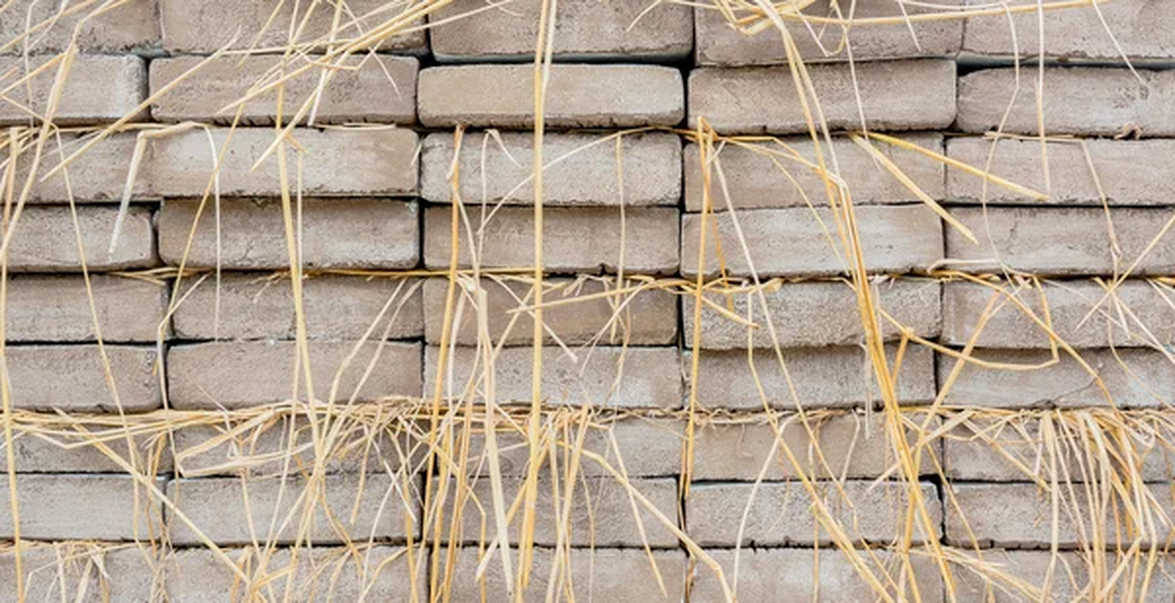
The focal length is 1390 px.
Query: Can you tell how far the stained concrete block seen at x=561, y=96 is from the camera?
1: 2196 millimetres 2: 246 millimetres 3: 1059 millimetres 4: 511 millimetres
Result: 3
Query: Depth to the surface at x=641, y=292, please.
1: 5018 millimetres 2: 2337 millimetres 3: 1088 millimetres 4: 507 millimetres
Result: 3
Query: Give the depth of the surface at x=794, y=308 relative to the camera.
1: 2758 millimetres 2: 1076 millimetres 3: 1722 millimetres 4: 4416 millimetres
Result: 2
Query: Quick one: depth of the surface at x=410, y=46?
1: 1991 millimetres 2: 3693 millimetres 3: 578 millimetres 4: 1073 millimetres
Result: 4
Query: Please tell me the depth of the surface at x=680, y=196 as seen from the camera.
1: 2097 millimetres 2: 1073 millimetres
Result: 2
